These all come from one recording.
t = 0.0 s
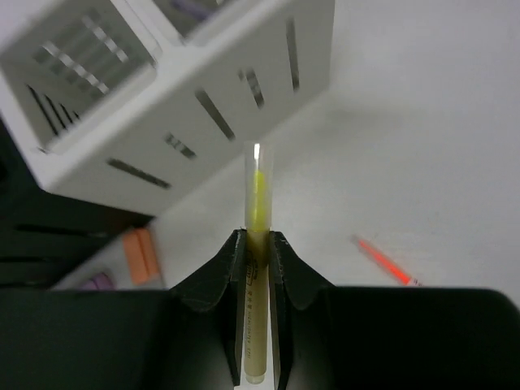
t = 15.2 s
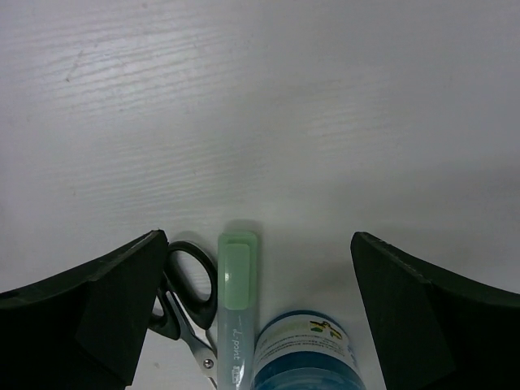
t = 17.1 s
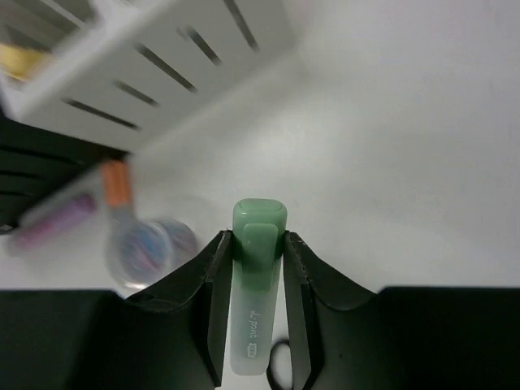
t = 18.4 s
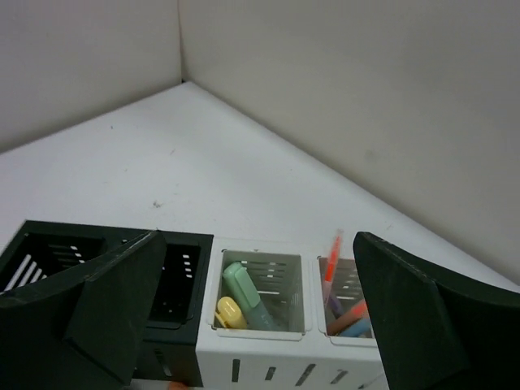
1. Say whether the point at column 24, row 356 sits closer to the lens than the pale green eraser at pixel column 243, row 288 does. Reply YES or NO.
YES
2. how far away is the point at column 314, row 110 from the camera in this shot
560mm
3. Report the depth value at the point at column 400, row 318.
100mm
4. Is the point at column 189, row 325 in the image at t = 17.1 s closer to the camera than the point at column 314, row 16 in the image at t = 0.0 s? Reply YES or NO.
YES
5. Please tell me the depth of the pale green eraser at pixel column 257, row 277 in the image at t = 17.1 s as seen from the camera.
148mm
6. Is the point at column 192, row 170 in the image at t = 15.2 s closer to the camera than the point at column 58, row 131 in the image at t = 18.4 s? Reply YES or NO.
YES
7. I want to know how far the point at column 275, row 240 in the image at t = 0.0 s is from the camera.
126mm
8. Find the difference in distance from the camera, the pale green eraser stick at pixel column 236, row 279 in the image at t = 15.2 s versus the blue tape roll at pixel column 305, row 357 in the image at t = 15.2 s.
25mm
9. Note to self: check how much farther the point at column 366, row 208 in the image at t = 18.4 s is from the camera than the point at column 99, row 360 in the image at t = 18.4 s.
439mm
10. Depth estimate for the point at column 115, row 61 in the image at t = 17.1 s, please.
196mm
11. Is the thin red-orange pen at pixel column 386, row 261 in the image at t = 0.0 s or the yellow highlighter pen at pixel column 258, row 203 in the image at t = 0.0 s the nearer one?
the yellow highlighter pen
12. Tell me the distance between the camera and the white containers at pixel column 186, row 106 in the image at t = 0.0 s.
182mm
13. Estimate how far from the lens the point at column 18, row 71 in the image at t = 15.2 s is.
189mm
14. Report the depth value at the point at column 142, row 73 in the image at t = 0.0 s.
151mm
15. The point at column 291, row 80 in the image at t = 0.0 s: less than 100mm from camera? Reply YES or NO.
NO
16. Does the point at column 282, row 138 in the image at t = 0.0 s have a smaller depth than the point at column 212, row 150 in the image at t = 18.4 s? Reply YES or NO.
YES
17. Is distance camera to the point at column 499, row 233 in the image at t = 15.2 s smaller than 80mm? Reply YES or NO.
NO
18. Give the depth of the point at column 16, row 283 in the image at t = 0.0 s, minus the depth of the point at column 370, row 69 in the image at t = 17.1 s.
-42mm
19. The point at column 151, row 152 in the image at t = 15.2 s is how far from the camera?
192mm
